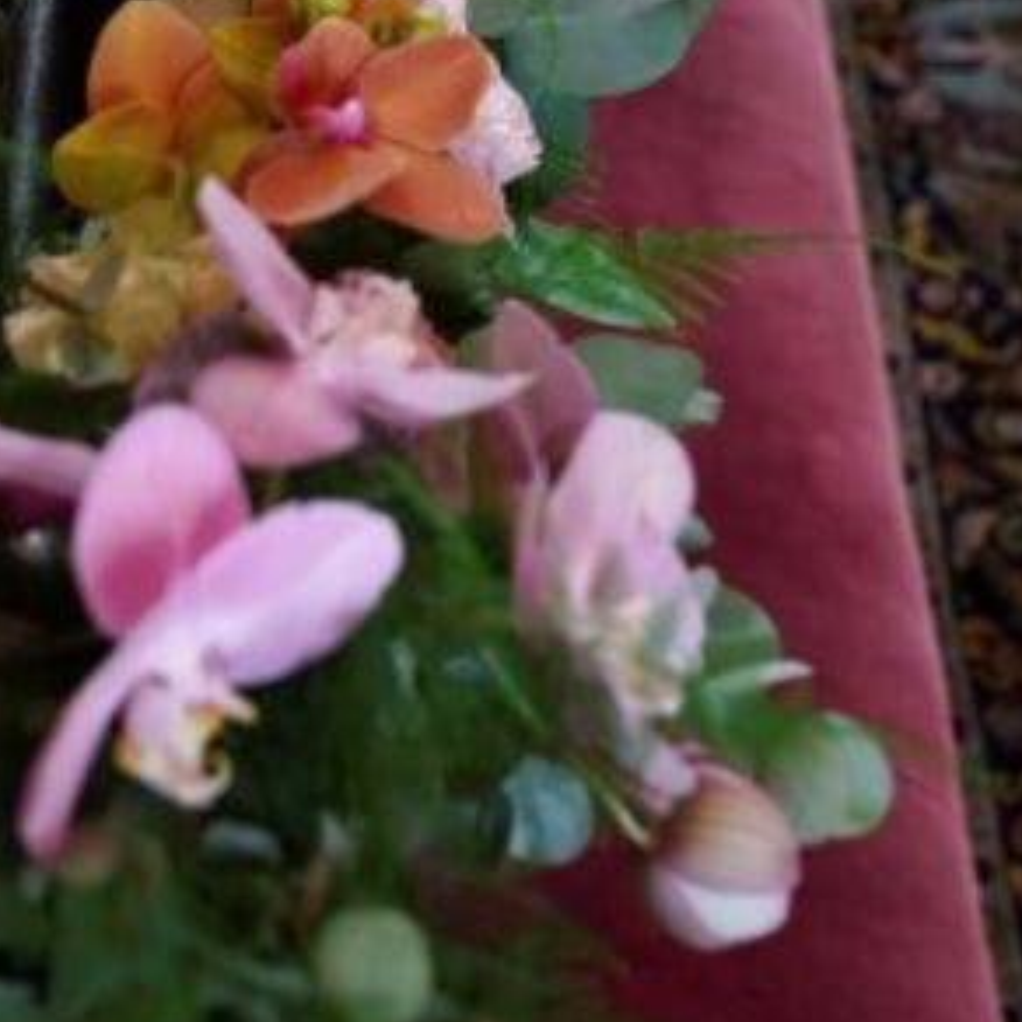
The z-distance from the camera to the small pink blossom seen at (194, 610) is 0.708 m.
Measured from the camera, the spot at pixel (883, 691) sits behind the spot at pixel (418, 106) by 0.205 m.
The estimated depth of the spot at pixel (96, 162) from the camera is 0.849 m.
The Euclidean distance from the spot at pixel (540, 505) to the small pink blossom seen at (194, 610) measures 0.084 m.
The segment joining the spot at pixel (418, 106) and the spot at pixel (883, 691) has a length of 0.296 m.
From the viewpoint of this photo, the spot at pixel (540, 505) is 0.754 m away.
